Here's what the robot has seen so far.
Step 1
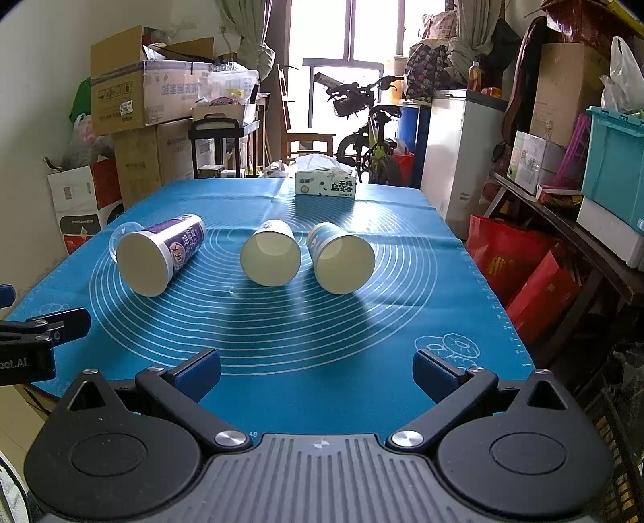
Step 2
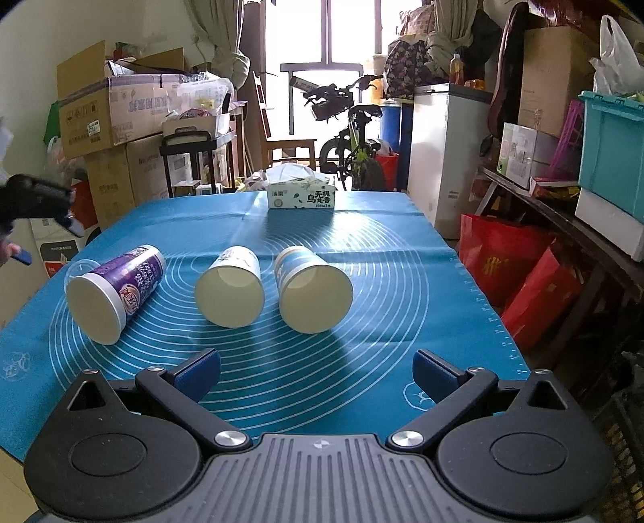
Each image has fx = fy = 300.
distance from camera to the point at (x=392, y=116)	199.0 cm
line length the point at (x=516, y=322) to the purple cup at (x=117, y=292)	99.8 cm
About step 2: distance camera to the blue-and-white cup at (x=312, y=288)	26.6 cm
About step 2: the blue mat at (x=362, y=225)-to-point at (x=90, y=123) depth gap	10.2 cm
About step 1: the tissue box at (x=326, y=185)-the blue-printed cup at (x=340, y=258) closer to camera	The blue-printed cup
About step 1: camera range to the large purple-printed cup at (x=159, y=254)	29.0 cm
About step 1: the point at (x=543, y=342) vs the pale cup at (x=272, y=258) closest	The pale cup at (x=272, y=258)
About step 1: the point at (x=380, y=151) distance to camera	117.4 cm
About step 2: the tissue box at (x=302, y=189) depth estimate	56.1 cm
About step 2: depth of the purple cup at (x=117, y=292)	24.8 cm
